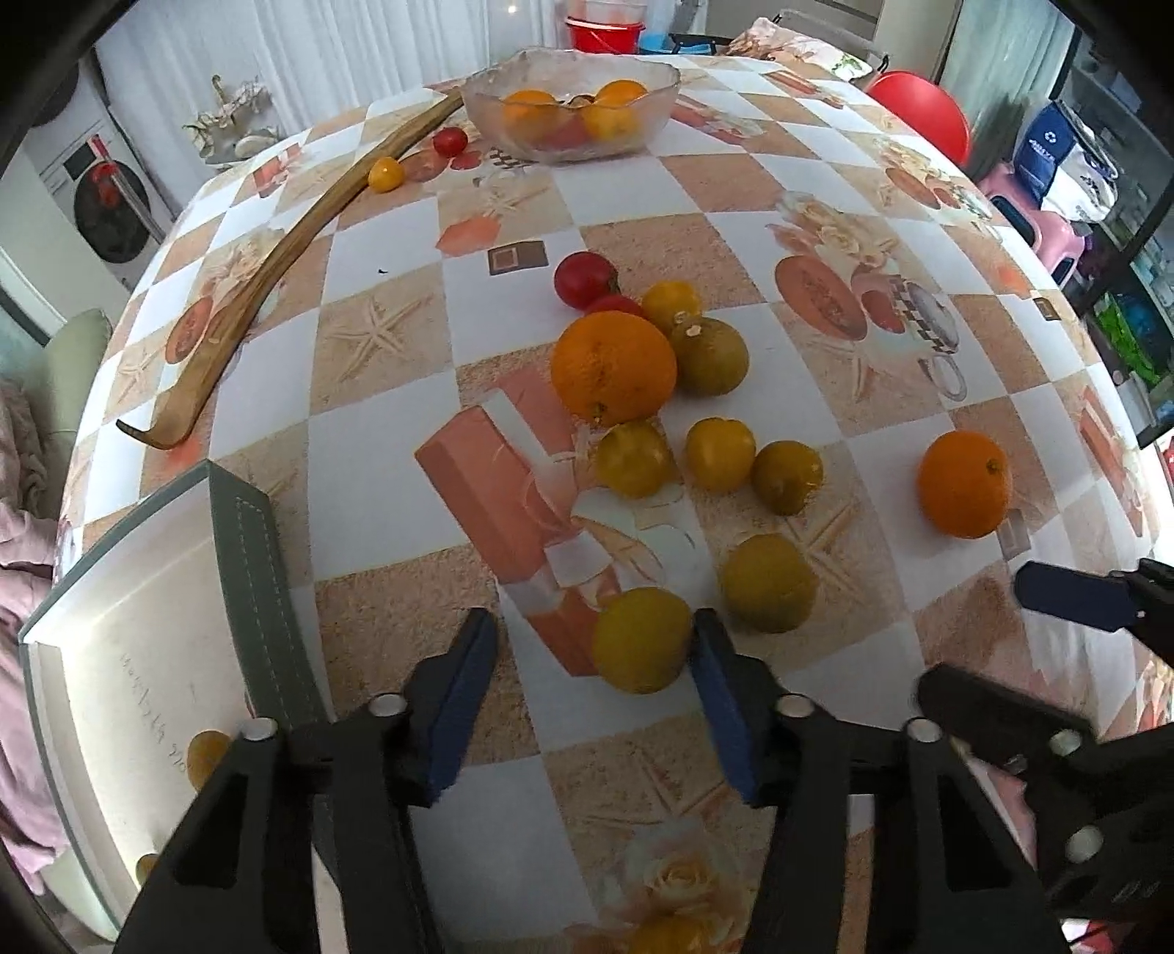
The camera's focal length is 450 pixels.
With two side-by-side cameras at this spot, which would have the bigger pixel offset between views: the small yellow fruit located at <640, 641> or the small red tomato located at <450, 141>?
the small yellow fruit
If a loop walks image rows from top to bottom, which of the greenish fruit located at <710, 357> or the small yellow fruit located at <640, 641> does it hit last?
the small yellow fruit
Looking from the camera, where would a wedge on the small yellow fruit located at <640, 641> stop it from drifting sideways into the small red tomato located at <450, 141>, left or right?
left
